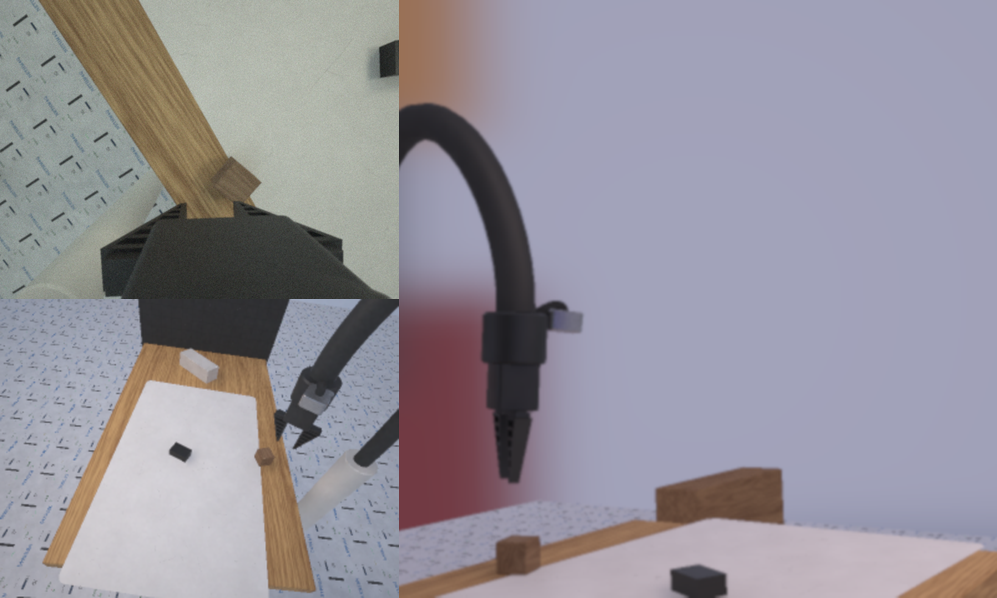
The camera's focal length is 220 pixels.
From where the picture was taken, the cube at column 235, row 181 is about 0.219 meters away.
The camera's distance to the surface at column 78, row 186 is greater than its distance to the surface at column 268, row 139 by 0.893 meters.
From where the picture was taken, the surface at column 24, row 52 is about 1.060 meters away.
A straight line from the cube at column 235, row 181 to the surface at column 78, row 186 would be 1.148 meters long.
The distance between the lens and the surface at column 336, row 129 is 0.247 meters.
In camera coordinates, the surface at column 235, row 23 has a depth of 0.234 meters.
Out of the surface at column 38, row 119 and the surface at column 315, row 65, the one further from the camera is the surface at column 38, row 119.
